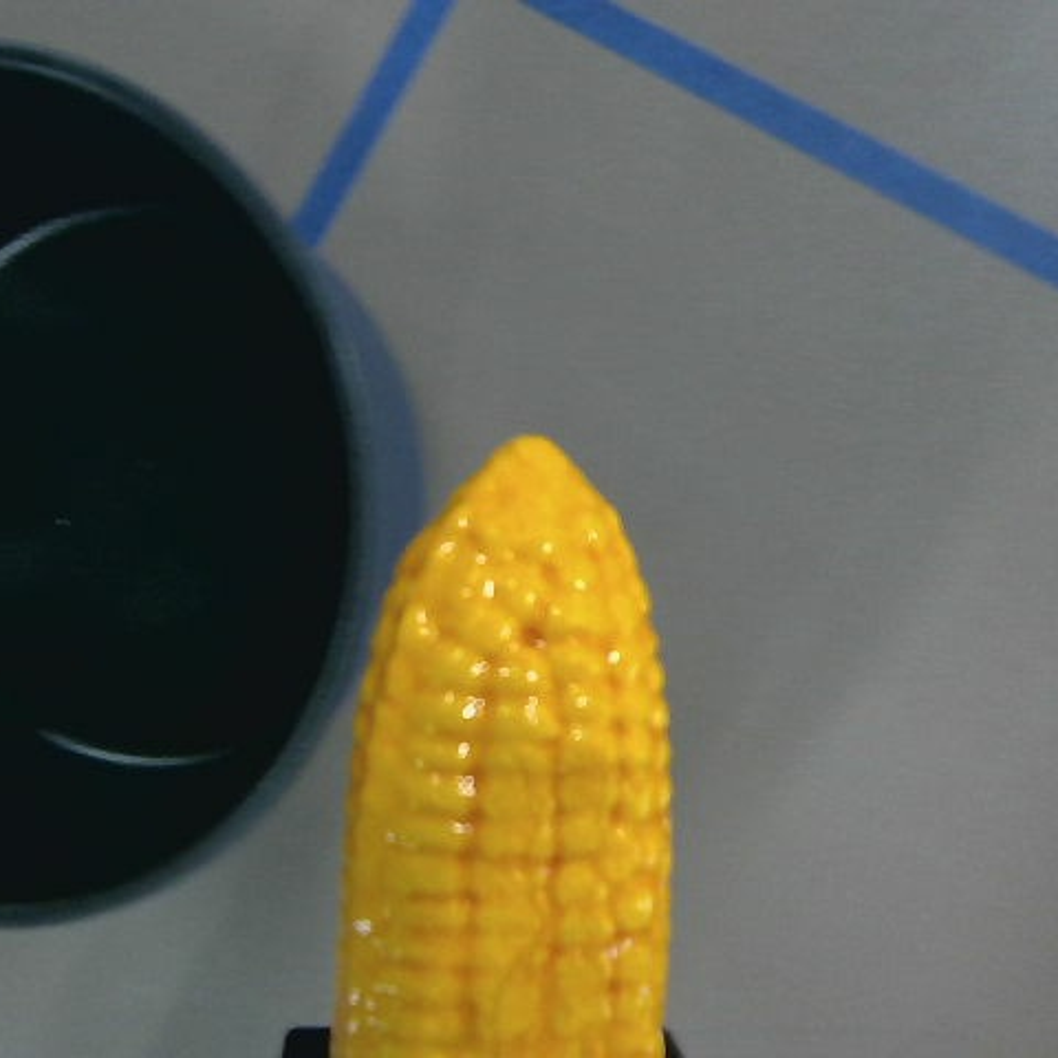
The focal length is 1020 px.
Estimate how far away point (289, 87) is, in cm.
26.9
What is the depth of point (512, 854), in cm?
11.6
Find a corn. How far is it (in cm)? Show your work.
Pixel: (508, 876)
Edges: (355, 742), (668, 759)
Size in the image = √((668 − 355)² + (759 − 742)²) = 313 px
Real size ≈ 3.9 cm
Depth = focal length × real size / size in the image = 1020 × 3.9 / 313 = 12.7 cm
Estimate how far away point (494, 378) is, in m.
0.262
